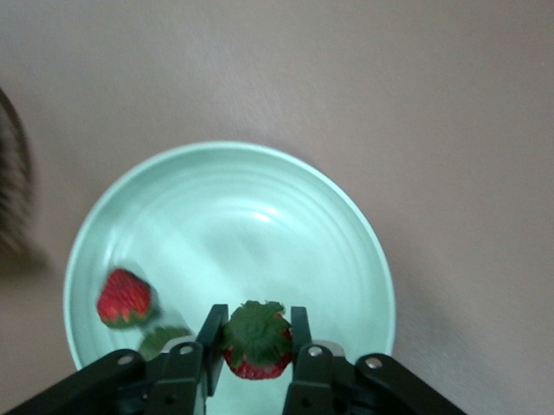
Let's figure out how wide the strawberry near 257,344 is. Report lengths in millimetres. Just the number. 28
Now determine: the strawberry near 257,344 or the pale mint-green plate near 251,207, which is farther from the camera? pale mint-green plate
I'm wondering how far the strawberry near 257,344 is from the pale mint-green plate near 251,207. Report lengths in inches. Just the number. 4.0
